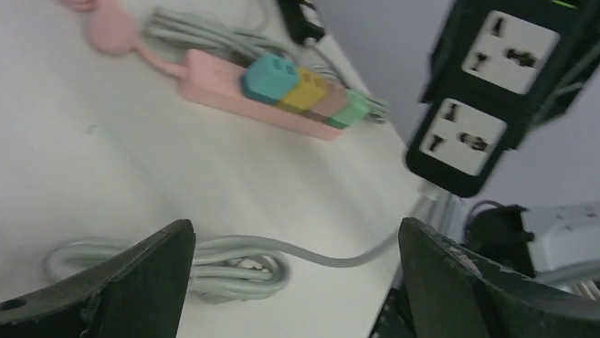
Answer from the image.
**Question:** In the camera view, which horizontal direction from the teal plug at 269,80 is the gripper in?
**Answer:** right

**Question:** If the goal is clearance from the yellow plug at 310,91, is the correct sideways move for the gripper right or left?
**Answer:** left

